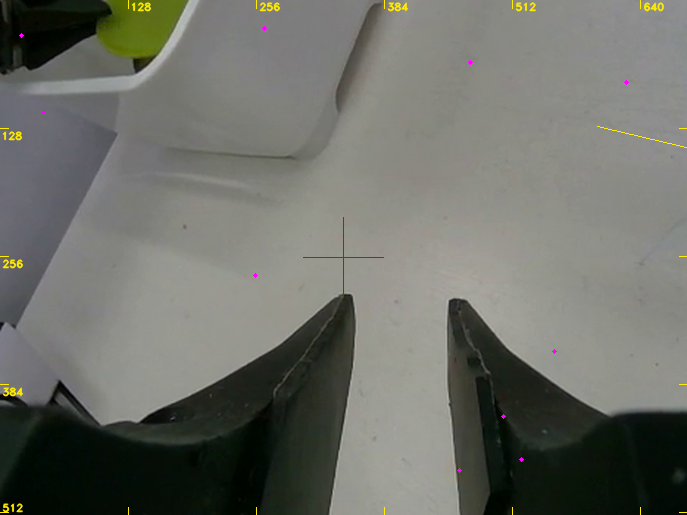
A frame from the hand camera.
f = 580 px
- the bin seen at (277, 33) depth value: 436 mm
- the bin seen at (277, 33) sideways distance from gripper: 108 mm to the left
